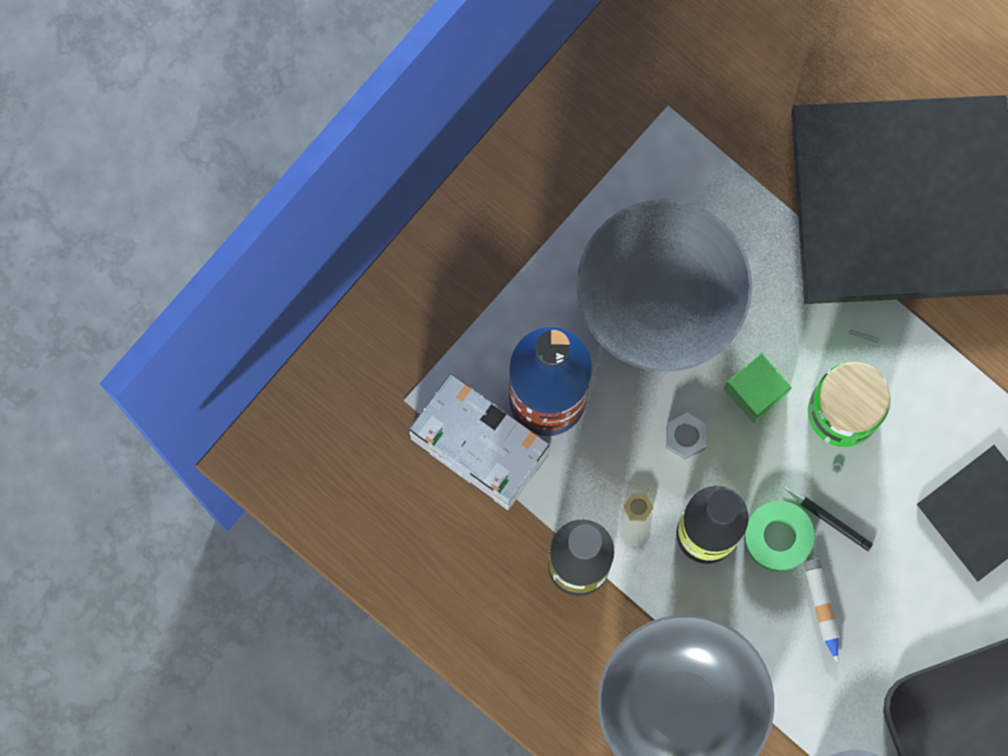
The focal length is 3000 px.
depth of the bottle at x=580, y=557
[A] 8.9 feet
[B] 4.1 feet
[A] 8.9 feet
Tell me the distance from the camera to the bowl at x=685, y=691.
[A] 9.5 feet
[B] 6.8 feet
[C] 4.8 feet
[D] 3.4 feet
[A] 9.5 feet
Could you estimate how far the jar at x=849, y=404 is from the camera?
[A] 9.3 feet
[B] 17.0 feet
[C] 30.8 feet
[A] 9.3 feet
Compare the point at x=46, y=42 with the nut at x=687, y=422: which one is closer to the camera?
[A] the point at x=46, y=42
[B] the nut at x=687, y=422
[B] the nut at x=687, y=422
How far from the bowl at x=685, y=691 is the nut at x=687, y=422?
[A] 0.4 feet
[B] 1.7 feet
[C] 0.9 feet
[D] 3.3 feet
[C] 0.9 feet
In terms of distance to the camera, which is greater: the point at x=87, y=491 or the point at x=654, y=105?
[A] the point at x=87, y=491
[B] the point at x=654, y=105
[A] the point at x=87, y=491
Kindly provide the distance between the jar at x=849, y=404 and the point at x=854, y=376. Use feet.
0.1 feet.
Is the point at x=180, y=334 less than 5 feet from the camera?
[A] Yes
[B] No
[B] No
